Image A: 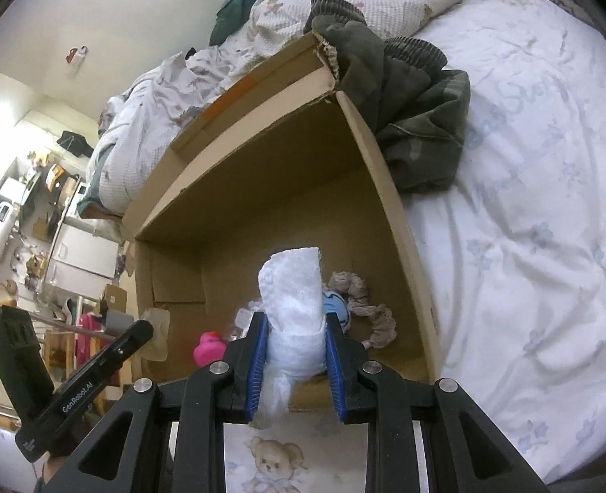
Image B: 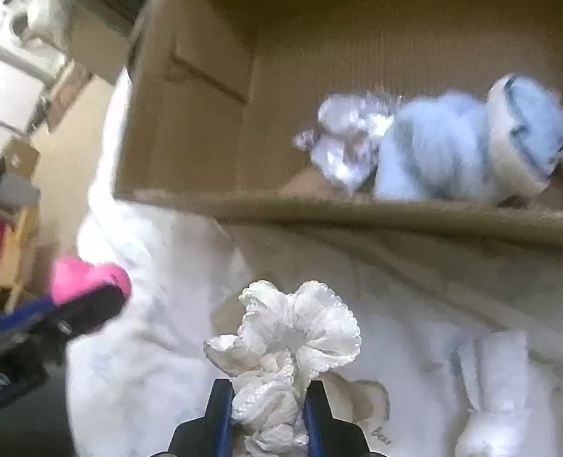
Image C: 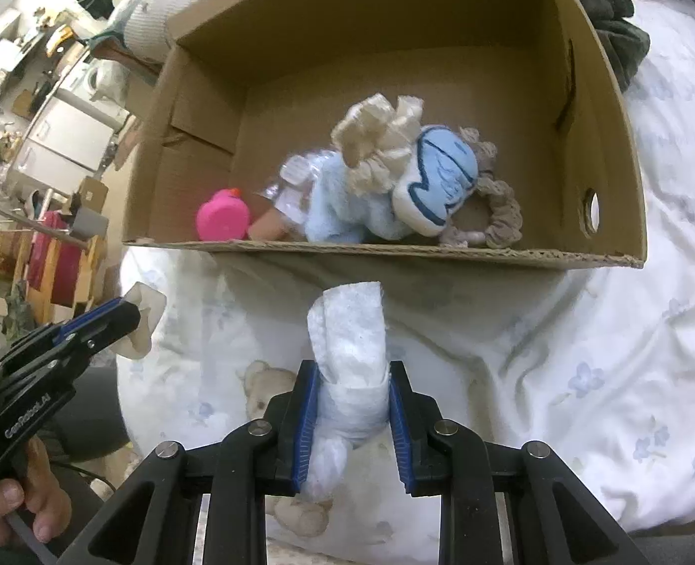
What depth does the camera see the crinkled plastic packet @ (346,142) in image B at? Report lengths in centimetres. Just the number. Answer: 21.9
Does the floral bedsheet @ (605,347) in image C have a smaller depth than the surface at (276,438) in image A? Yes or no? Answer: Yes
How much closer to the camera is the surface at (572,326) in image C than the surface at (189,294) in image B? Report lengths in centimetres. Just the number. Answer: 11.9
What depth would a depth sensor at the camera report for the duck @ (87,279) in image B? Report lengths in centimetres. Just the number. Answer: 17.4
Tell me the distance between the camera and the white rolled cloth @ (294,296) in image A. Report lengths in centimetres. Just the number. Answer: 11.6
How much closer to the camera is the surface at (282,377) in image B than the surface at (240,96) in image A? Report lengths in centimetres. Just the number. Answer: 18.0
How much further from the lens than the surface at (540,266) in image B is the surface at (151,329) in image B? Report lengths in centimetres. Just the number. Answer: 10.6
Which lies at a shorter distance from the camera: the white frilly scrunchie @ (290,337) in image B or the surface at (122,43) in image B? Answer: white frilly scrunchie @ (290,337) in image B
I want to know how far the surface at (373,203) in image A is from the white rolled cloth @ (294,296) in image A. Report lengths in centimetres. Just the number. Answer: 14.0
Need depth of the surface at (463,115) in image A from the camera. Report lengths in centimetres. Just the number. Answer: 17.1
